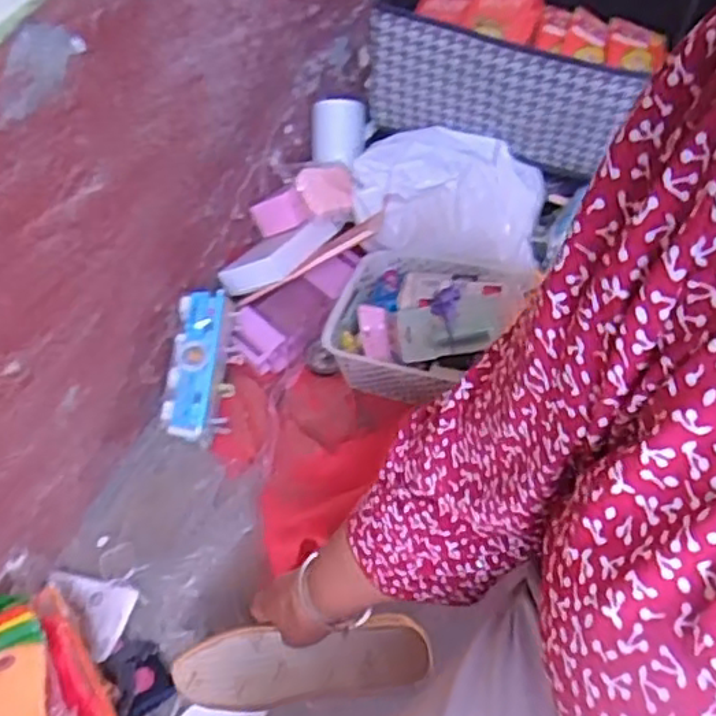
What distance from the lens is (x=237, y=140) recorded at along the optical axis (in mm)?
1063

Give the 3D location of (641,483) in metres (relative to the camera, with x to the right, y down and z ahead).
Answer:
(0.091, 0.040, 0.245)

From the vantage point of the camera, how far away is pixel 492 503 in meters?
0.38

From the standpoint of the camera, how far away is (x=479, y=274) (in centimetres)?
104.8

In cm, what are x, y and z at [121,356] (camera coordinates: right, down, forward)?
(-28.8, -0.1, 96.9)

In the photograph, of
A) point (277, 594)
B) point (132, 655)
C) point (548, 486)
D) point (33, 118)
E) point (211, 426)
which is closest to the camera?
point (548, 486)

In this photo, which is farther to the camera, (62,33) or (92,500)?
(92,500)

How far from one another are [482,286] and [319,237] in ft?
0.79

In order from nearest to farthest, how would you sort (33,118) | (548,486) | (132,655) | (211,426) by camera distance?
1. (548,486)
2. (33,118)
3. (132,655)
4. (211,426)

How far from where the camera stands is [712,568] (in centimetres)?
22.0

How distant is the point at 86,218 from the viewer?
853 millimetres

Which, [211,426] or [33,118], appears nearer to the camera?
[33,118]

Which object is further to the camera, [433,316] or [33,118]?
[433,316]

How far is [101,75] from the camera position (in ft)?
2.68

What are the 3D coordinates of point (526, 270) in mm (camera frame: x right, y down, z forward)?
(231, -120, 1068)

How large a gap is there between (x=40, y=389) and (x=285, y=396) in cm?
31.0

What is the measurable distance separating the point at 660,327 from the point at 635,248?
0.03 meters

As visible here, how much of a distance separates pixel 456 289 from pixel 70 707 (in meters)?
0.65

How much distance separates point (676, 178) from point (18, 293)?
28.02 inches

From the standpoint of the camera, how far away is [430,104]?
109.0 centimetres

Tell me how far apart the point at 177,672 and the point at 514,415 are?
0.50 meters

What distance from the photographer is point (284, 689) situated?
2.237 feet

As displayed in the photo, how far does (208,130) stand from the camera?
1.01 meters
